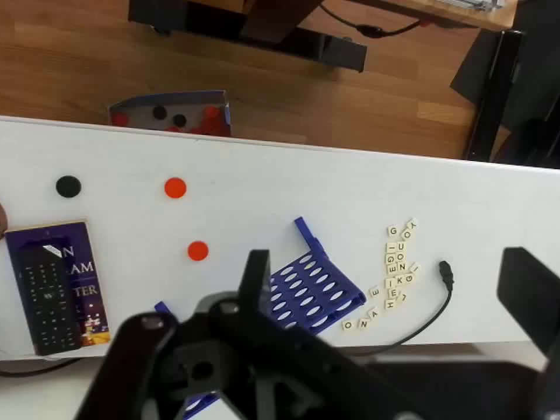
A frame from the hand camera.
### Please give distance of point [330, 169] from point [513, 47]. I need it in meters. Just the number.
1.072

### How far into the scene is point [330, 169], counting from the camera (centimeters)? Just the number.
71.5

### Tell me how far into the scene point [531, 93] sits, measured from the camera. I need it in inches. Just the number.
55.8

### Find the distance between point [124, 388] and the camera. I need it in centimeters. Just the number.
8.8

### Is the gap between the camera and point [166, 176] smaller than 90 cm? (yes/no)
Yes.

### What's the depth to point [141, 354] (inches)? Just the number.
3.8

